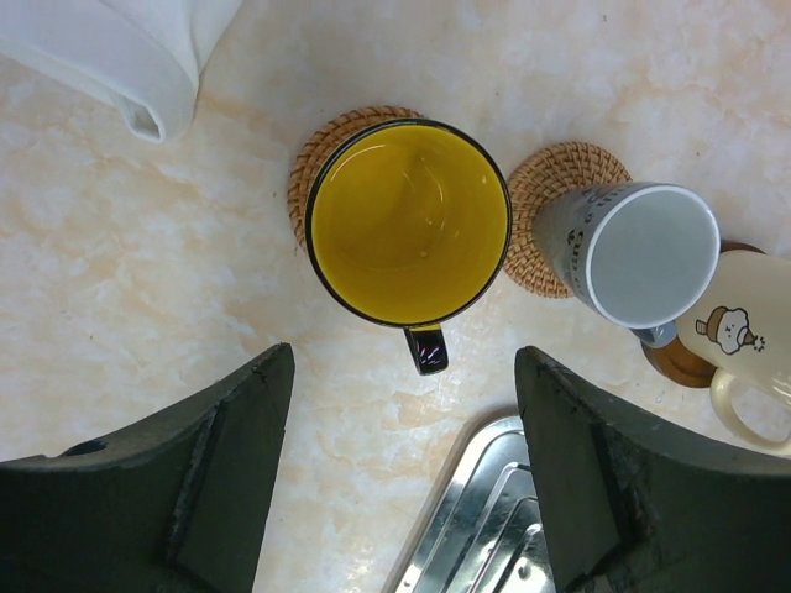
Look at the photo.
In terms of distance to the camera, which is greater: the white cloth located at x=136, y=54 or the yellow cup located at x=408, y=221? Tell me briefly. The yellow cup, by depth.
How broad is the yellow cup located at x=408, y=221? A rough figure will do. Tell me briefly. Close to 0.09 meters.
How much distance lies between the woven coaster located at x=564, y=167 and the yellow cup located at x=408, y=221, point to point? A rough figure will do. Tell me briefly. 0.10 meters
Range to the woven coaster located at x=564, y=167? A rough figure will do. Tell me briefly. That's 0.30 meters.
